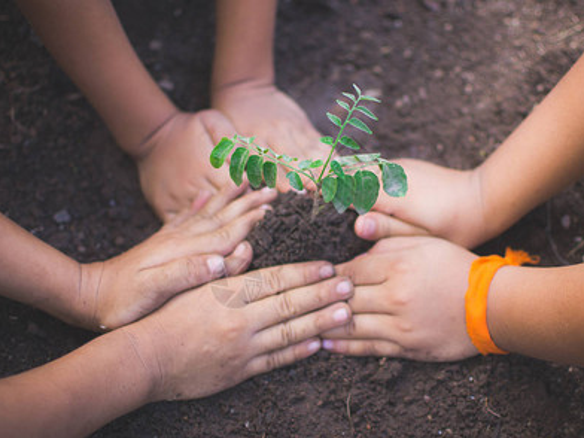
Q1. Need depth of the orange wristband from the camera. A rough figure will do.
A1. Approximately 42 centimeters

